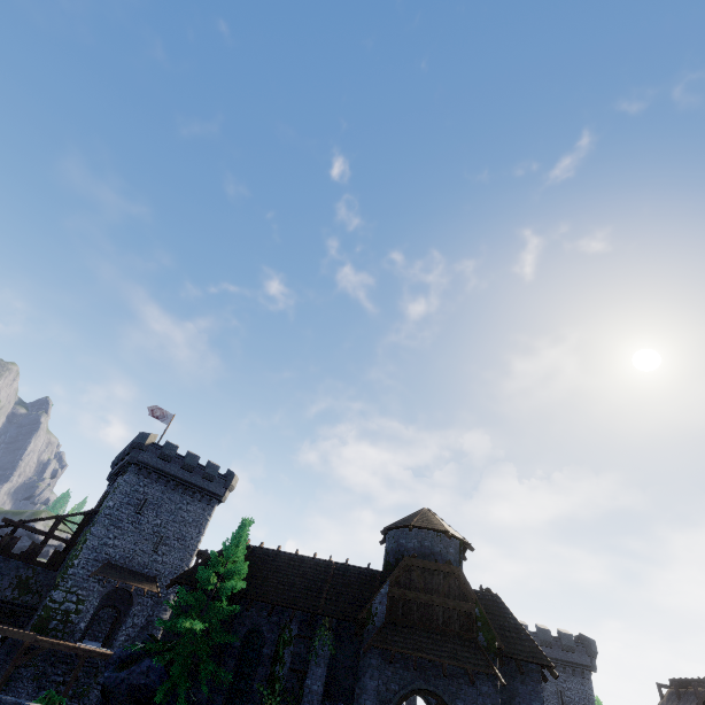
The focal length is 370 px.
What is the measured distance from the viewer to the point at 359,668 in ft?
56.2

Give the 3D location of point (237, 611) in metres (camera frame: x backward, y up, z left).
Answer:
(-19.52, -14.17, 6.25)

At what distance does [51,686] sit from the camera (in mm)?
26570

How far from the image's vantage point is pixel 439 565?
1989cm

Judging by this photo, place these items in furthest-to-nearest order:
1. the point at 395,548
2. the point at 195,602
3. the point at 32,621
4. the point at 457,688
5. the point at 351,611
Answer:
the point at 32,621 > the point at 395,548 > the point at 351,611 > the point at 195,602 > the point at 457,688

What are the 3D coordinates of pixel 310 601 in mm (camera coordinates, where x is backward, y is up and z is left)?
(-21530, -14988, 2502)

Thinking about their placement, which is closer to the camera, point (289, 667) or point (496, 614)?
point (289, 667)

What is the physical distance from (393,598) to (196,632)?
9.92 metres

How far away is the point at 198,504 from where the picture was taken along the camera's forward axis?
128ft

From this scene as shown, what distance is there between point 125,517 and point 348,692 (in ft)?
87.0

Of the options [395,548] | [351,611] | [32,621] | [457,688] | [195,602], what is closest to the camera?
[457,688]

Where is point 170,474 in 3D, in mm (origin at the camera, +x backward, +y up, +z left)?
(-38101, -13118, 19064)

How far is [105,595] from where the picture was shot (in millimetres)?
31700

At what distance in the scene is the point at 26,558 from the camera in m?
31.0

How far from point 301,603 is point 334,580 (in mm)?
2539

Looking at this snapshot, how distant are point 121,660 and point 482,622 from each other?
18074mm

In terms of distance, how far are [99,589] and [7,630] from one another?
660cm

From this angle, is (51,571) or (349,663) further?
(51,571)

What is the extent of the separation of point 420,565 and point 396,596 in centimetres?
203

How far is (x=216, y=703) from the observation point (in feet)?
61.7

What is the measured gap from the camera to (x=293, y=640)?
66.6ft

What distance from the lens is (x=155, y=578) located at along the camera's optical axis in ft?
111

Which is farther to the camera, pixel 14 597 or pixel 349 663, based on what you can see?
pixel 14 597
